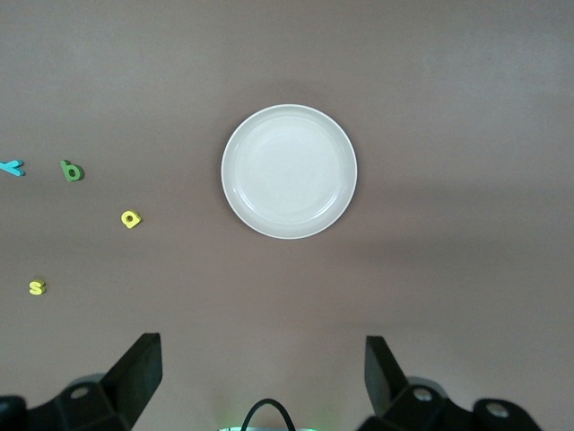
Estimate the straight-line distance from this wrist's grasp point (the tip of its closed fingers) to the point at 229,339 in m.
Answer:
0.488

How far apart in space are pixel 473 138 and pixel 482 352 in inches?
15.14

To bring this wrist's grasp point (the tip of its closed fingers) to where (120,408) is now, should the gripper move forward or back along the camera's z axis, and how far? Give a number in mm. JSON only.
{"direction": "back", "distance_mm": 48}

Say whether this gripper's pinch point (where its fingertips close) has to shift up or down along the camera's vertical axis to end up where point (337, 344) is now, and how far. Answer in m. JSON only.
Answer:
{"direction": "down", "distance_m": 0.168}

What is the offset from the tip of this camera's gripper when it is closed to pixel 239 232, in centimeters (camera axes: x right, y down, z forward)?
(-7.0, -3.5, 39.5)

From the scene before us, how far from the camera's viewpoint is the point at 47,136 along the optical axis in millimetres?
514

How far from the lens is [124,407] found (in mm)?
117

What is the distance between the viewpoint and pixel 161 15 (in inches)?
18.49

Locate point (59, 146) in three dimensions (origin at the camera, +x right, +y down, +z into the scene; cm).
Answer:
(-34.6, -10.6, 51.9)

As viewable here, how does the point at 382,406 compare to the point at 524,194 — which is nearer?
the point at 382,406

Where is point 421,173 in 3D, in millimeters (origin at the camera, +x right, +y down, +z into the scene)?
(202, -66, 532)

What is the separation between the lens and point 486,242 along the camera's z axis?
0.564 metres

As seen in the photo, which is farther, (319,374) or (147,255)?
(319,374)

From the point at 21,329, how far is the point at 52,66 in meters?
0.451

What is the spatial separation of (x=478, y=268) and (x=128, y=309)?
1.967 feet

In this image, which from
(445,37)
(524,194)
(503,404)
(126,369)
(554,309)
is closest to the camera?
(503,404)

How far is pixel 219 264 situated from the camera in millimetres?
574

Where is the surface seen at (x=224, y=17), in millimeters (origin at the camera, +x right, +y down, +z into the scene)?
(-88, -272, 471)

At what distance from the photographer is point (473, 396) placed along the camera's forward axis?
65.0 cm

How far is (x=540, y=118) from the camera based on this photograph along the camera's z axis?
0.510 metres

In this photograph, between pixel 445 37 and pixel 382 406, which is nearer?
pixel 382 406

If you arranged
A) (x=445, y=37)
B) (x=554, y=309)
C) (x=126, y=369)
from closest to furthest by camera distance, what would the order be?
1. (x=126, y=369)
2. (x=445, y=37)
3. (x=554, y=309)

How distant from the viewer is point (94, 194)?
0.540 meters

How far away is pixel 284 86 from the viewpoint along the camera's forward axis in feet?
1.627

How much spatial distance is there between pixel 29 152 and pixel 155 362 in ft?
1.735

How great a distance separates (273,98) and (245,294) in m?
0.319

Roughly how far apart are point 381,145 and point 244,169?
0.684 feet
